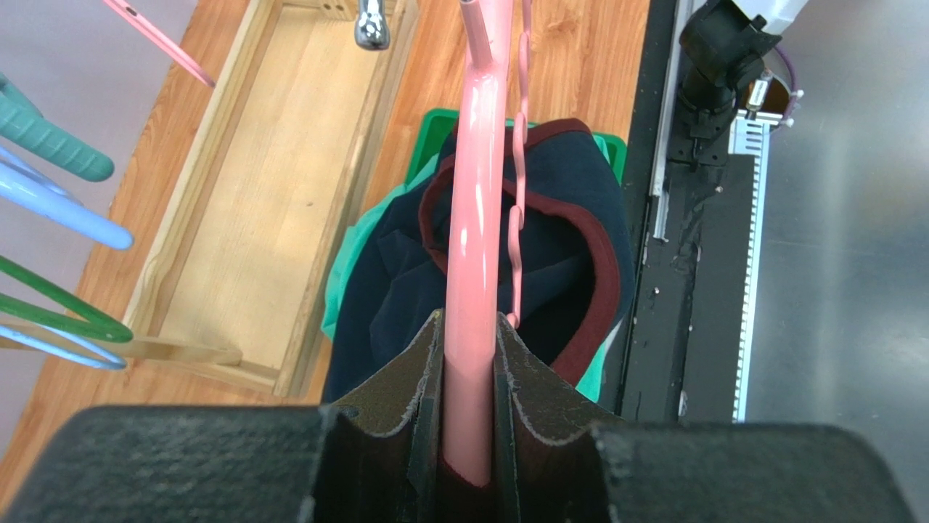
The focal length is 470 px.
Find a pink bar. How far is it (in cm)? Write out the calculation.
Position in the image: (469, 300)
Endpoints: (449, 240), (498, 243)
Apparent size = sqrt((498 - 449)**2 + (243 - 240)**2) = 49 px
Physical size ~ 1.2 cm
Depth = focal length * physical size / apparent size = 470 * 1.2 / 49 = 11.5 cm
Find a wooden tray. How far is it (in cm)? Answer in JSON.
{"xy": [279, 168], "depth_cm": 65.4}
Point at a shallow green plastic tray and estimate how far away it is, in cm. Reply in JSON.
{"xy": [440, 118], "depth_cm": 58.5}
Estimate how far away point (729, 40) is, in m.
0.472
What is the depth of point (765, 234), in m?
0.552
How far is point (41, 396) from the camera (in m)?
0.618
